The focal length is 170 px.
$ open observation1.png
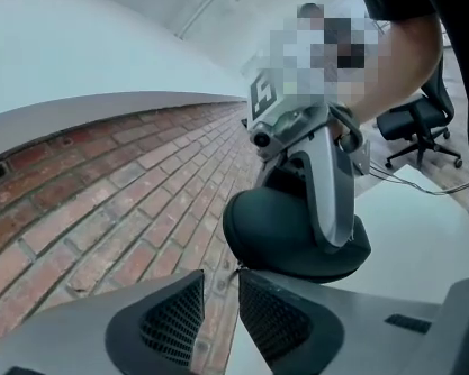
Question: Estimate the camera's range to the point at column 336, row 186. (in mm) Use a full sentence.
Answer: By my estimate, the point at column 336, row 186 is 105 mm from the camera.

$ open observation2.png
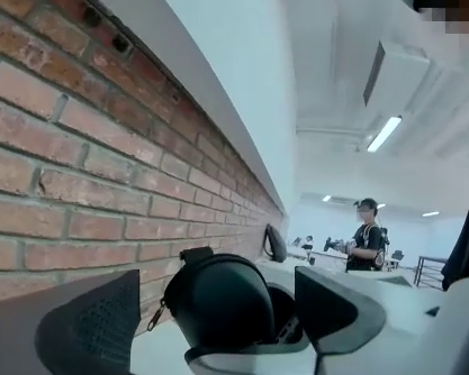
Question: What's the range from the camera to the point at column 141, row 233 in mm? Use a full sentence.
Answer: From the lens, the point at column 141, row 233 is about 356 mm away.

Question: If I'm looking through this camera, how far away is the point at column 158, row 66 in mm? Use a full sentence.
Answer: The point at column 158, row 66 sits 324 mm from the camera.

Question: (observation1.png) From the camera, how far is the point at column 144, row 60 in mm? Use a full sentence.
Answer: The point at column 144, row 60 appears at a camera distance of 597 mm.

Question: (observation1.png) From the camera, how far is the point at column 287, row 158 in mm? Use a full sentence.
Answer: The camera is separated from the point at column 287, row 158 by 180 mm.

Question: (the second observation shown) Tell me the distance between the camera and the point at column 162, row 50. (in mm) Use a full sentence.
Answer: The point at column 162, row 50 has a depth from the camera of 253 mm.

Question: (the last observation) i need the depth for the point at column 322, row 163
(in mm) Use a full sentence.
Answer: The point at column 322, row 163 is at a depth of 4202 mm.

